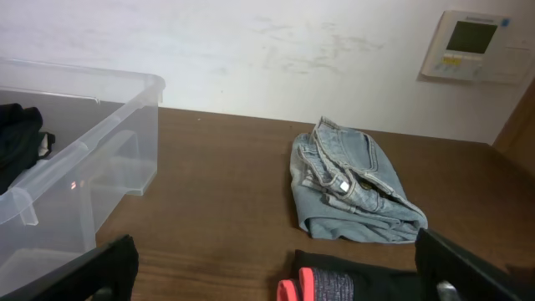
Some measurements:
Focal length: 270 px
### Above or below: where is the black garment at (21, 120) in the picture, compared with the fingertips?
above

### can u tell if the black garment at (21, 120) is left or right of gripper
left

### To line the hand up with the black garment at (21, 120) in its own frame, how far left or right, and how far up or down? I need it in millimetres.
333mm to the left; 45mm down

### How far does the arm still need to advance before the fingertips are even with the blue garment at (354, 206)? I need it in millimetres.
~193mm

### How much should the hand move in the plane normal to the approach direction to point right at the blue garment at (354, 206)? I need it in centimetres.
10.4cm to the right; 12.3cm down

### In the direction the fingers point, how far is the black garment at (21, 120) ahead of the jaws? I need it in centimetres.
~27.4cm

